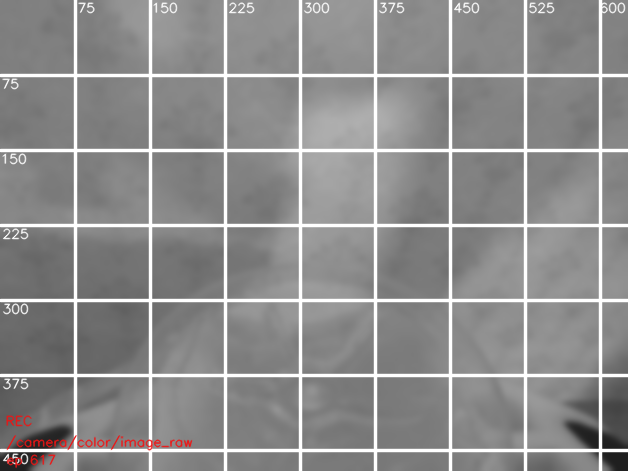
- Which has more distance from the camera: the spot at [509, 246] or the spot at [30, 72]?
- the spot at [509, 246]
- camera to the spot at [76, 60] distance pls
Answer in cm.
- around 27.1 cm
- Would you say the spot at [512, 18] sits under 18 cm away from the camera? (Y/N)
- N
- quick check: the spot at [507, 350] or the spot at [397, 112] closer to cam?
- the spot at [397, 112]
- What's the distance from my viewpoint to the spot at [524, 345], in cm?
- around 55.1 cm
